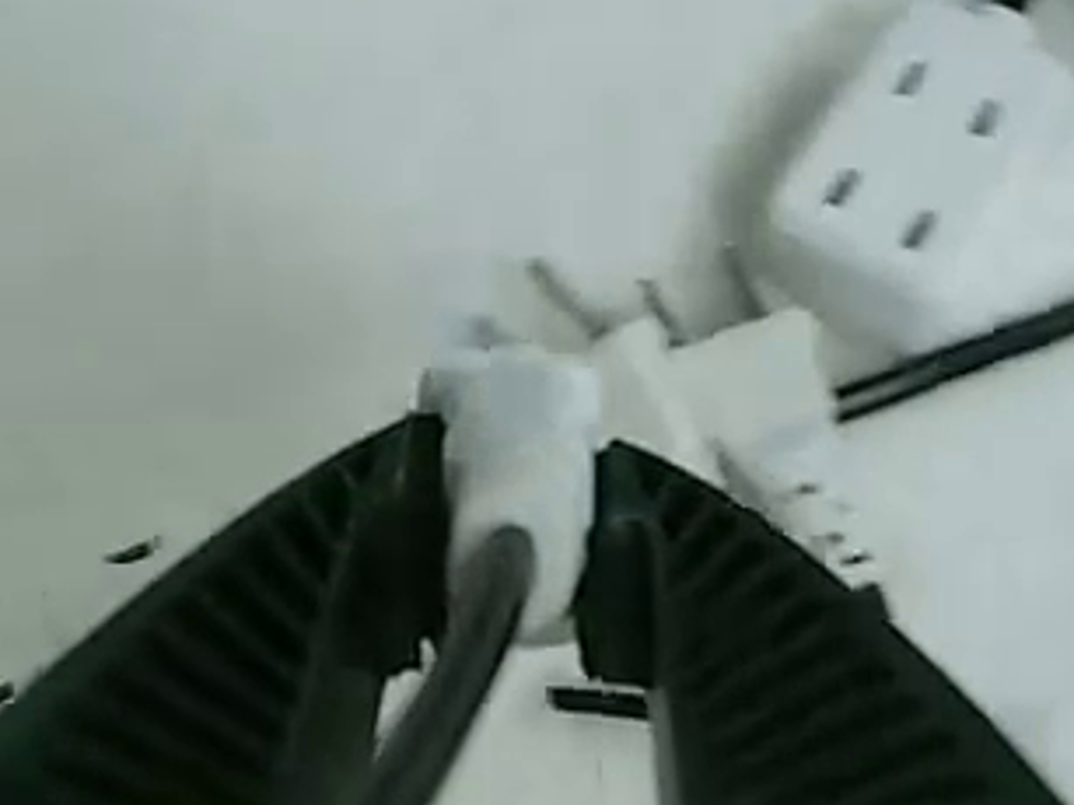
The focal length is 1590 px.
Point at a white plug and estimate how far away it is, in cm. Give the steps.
Location: (953, 99)
Endpoints: (819, 316), (1005, 11)
Size in the image = √((1005 - 819)² + (316 - 11)²) = 357 px
True size ≈ 5.2 cm
Distance = focal length · true size / size in the image = 1590 · 5.2 / 357 = 23.2 cm
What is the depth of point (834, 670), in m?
0.100
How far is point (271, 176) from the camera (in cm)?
25.2
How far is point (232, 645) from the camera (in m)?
0.102
